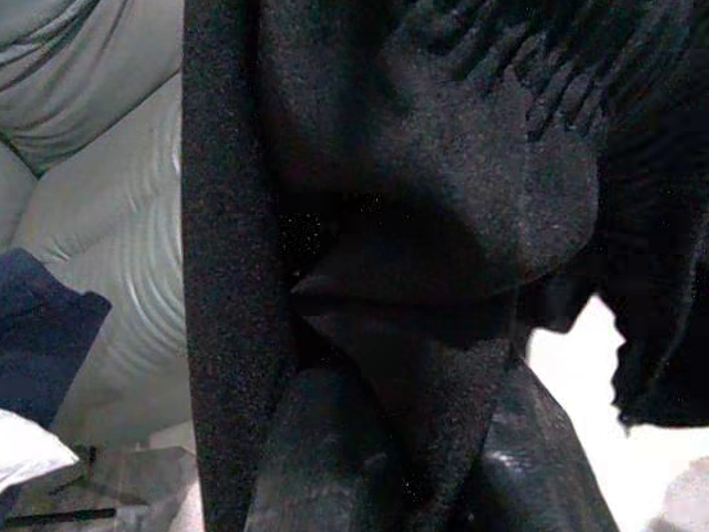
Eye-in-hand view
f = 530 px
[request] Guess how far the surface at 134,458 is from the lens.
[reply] It's 1.106 metres away.
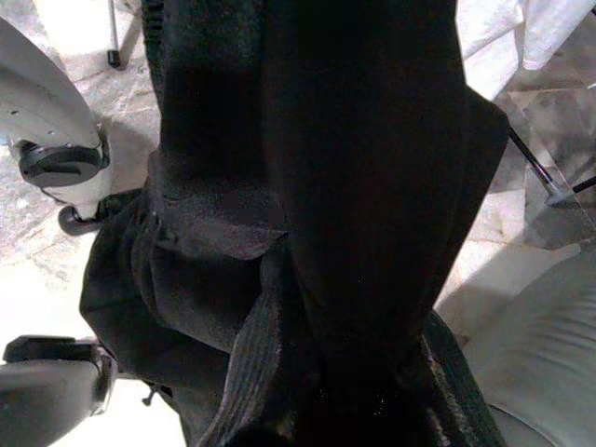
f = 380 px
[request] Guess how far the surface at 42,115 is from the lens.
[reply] It's 0.334 metres away.
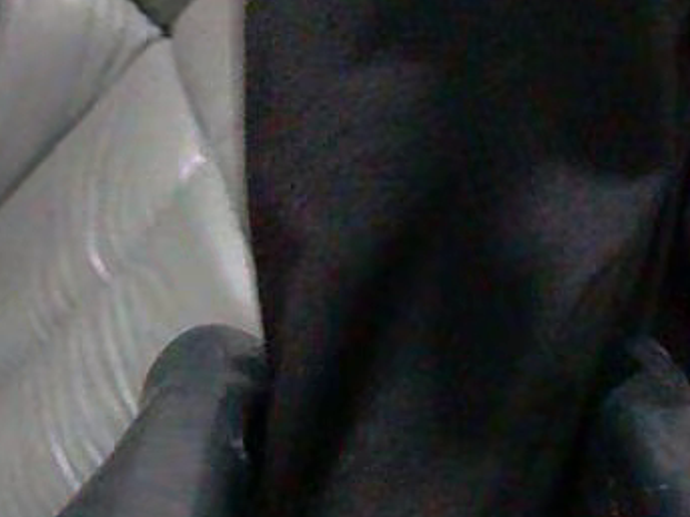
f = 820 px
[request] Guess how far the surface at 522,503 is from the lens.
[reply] It's 0.071 metres away.
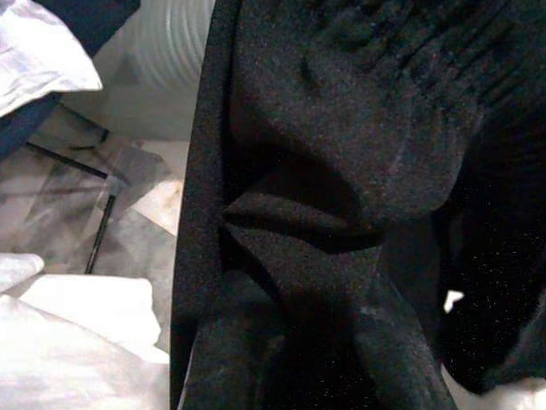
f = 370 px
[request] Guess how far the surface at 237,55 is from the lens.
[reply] It's 0.061 metres away.
